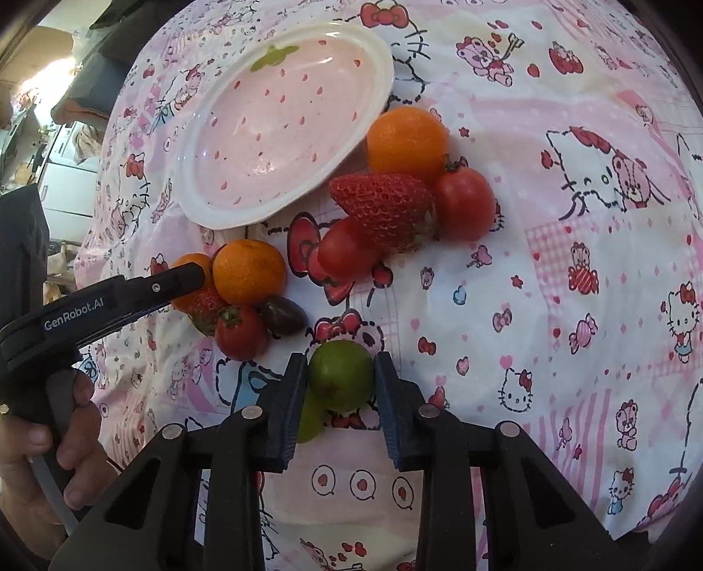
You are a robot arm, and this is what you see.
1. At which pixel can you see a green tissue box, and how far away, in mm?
I can't spot any green tissue box.
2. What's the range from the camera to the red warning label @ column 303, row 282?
The camera can't see the red warning label from here.
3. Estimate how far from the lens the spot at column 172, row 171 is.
The range from the camera to the spot at column 172, row 171 is 218 millimetres.
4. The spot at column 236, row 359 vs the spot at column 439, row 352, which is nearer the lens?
Weighing the spot at column 236, row 359 against the spot at column 439, row 352 for camera distance, the nearer is the spot at column 439, row 352.
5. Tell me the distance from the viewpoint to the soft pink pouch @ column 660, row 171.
The camera can't see the soft pink pouch from here.
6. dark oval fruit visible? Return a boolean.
true
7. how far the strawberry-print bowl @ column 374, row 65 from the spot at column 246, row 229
From the strawberry-print bowl @ column 374, row 65 to the spot at column 246, row 229 it is 144 millimetres.
